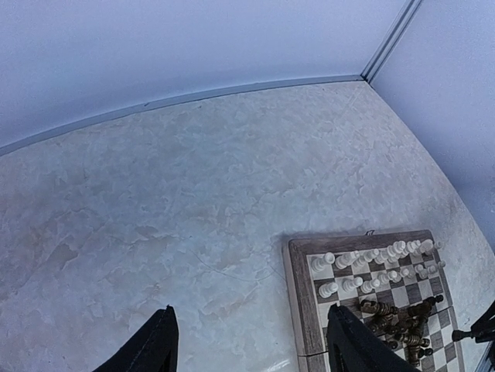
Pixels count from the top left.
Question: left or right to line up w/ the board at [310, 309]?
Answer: Looks like right.

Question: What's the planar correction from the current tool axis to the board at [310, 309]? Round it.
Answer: Move the gripper 7 centimeters to the right and 17 centimeters down.

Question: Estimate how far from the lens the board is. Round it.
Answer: I'd say 29 centimeters.

